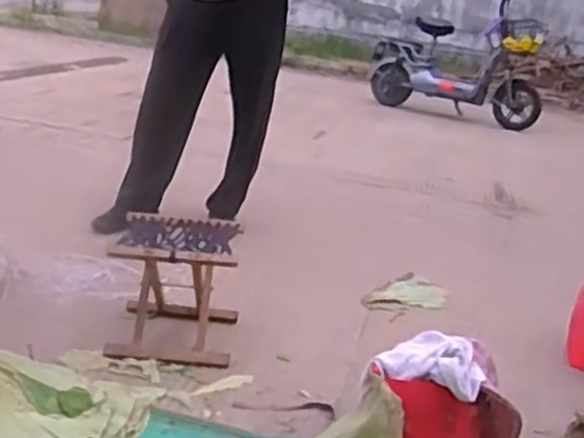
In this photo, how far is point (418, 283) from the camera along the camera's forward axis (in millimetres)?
2340

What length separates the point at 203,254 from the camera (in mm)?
1729

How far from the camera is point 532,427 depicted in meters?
1.78

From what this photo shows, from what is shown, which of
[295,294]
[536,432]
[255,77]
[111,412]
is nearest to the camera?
[111,412]

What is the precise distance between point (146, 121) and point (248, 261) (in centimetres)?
62.0

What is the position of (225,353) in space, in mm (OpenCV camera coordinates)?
(-162, 327, 1814)

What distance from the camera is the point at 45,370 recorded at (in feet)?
5.01

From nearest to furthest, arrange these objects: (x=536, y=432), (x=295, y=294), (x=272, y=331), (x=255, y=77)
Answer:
(x=536, y=432) < (x=272, y=331) < (x=295, y=294) < (x=255, y=77)

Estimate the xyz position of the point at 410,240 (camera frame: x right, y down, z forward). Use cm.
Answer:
(40.2, 7.2, 253.3)

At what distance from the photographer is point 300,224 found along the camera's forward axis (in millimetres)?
2547

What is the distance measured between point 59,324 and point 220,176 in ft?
2.80

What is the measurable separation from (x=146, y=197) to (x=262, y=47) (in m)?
0.66

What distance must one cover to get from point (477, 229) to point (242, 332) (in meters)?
1.06

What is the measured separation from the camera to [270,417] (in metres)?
1.67

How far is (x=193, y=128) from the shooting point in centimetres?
256.8

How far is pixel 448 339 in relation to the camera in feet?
4.95

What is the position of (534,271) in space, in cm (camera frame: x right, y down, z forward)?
(78.6, 16.9, 242.1)

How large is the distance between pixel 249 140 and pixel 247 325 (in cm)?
80.5

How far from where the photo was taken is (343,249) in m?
2.47

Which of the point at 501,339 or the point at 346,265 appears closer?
the point at 501,339

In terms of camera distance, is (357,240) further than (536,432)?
Yes

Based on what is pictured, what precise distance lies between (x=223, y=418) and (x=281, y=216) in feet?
3.38

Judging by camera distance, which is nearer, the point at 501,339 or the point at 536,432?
the point at 536,432
